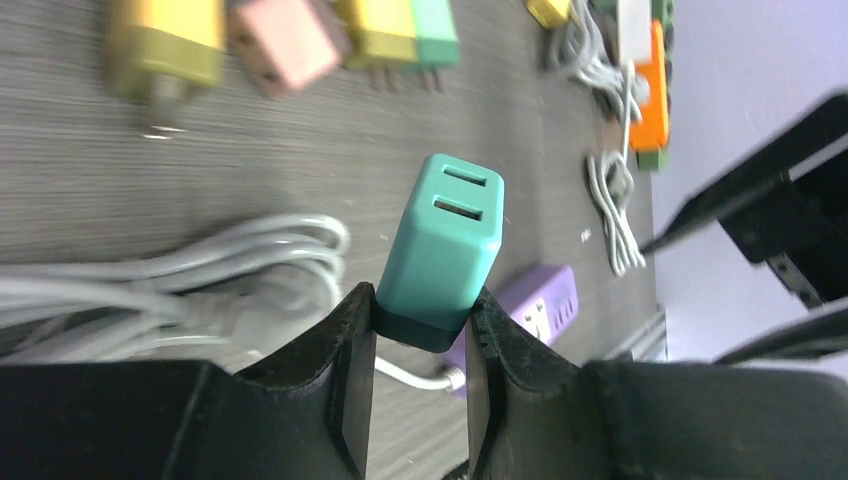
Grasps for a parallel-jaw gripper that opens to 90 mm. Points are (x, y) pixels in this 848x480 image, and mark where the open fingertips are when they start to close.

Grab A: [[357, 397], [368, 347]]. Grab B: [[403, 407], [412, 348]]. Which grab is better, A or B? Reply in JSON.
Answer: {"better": "B", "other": "misses"}

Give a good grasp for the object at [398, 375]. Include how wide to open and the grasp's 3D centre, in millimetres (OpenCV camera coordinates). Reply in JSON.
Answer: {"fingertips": [[410, 403], [419, 358]], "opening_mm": 29, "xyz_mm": [-6, 89, 279]}

